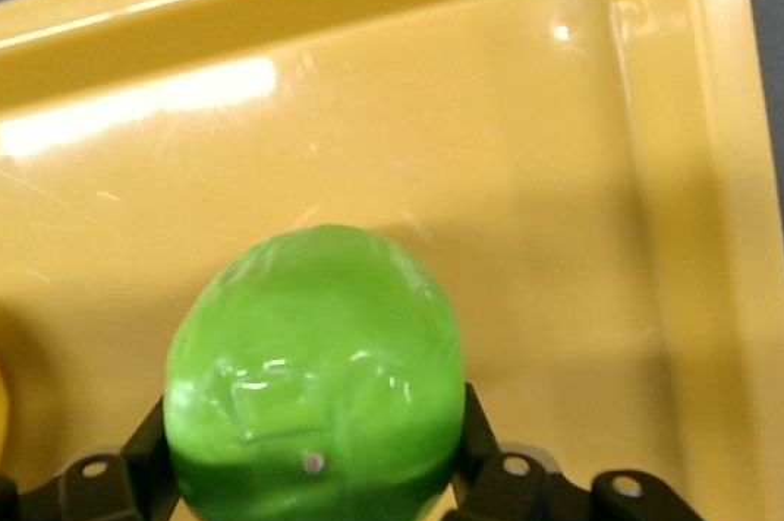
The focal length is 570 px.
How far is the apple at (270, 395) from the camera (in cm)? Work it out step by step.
Real size: about 6.8 cm
Endpoints: (164, 395), (465, 395)
Size in pixels = 465 - 164 = 301 px
Depth = focal length * real size / size in pixels = 570 * 6.8 / 301 = 12.9 cm
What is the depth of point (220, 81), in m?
0.186
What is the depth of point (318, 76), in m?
0.180
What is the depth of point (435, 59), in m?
0.176
